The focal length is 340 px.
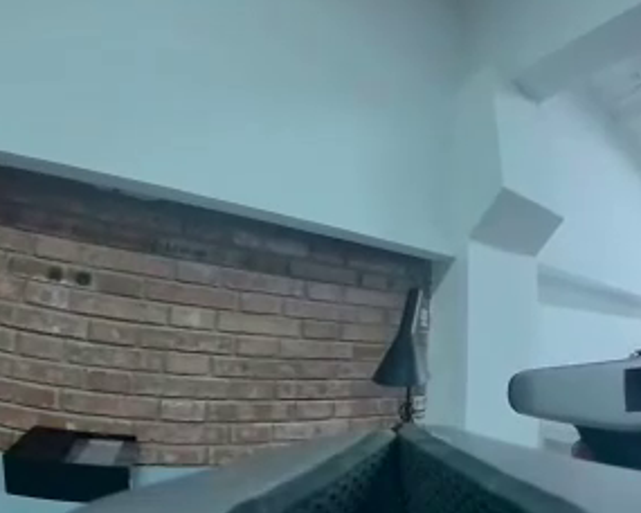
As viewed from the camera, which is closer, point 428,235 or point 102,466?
point 102,466

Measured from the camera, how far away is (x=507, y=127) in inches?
40.08

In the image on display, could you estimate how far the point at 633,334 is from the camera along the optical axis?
6.392ft

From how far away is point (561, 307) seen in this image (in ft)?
5.03

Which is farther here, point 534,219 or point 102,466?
point 534,219

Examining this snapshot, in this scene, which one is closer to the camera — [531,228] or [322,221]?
[322,221]

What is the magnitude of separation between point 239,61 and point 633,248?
8.953 ft

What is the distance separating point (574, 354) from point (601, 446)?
1.94 meters

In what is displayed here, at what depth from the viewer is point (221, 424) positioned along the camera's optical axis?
84.9cm

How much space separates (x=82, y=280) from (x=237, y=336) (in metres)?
0.41

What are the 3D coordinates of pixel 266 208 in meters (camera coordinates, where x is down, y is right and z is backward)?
(-0.122, -0.138, -0.868)

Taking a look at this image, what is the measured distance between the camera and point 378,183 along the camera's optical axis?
1021 millimetres

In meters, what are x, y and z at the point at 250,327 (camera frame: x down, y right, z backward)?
(0.192, -0.193, -0.929)

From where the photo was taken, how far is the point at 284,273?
99.6 cm

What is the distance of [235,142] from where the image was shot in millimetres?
860

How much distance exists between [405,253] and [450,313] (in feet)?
0.85

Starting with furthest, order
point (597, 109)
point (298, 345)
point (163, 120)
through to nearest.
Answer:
point (597, 109) → point (298, 345) → point (163, 120)

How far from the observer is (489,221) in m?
1.03

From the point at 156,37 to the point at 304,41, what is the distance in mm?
443

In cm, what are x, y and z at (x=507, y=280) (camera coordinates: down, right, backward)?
(8.7, 67.0, -110.2)

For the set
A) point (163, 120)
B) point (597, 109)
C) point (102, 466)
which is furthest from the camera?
point (597, 109)

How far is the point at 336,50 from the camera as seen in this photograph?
1039mm

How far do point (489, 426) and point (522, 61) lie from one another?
135.5 centimetres
